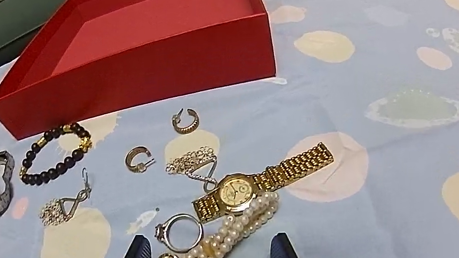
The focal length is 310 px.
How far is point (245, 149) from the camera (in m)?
0.175
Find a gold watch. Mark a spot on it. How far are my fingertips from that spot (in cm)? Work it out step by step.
Where the fingertips would meet: pixel (210, 244), depth ≈ 12.9 cm
Gold watch: pixel (233, 193), depth ≈ 15.8 cm
Forward = object depth − fingertip depth = 15.8 − 12.9 = 2.9 cm
Right of the fingertips ≈ 1.2 cm
Down from the fingertips ≈ -1.9 cm
Distance = √(forward² + right² + down²) = √(2.9² + 1.2² + (-1.9)²) = 3.7 cm
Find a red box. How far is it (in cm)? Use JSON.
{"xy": [120, 31], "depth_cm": 33.3}
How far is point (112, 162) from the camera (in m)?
0.199
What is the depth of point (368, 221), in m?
0.128
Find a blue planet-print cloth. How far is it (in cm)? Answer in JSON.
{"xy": [453, 96], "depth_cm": 15.4}
